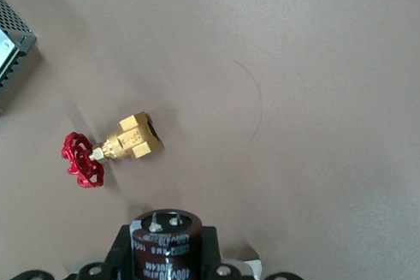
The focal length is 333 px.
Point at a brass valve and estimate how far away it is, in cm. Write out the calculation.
Location: (113, 151)
Opposite edges: (91, 154), (153, 129)
Apparent size = sqrt((153 - 91)^2 + (154 - 129)^2) = 67 px
True size ≈ 5.6 cm
Distance = focal length * true size / apparent size = 333 * 5.6 / 67 = 27.8 cm
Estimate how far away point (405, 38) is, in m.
0.226
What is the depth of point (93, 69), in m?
0.297
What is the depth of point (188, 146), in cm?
28.5
